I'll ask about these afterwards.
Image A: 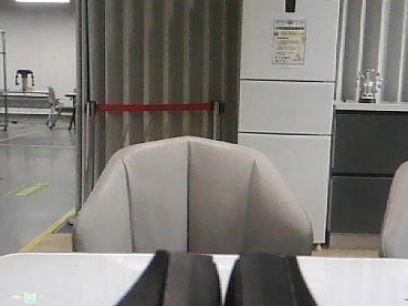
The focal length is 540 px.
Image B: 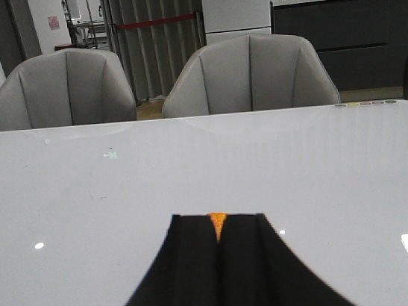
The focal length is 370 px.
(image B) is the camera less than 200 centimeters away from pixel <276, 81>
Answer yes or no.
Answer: Yes.
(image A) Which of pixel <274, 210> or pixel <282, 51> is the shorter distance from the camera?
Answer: pixel <274, 210>
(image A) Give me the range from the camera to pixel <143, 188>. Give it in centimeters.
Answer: 119.3
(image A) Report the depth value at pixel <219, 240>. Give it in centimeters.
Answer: 119.6
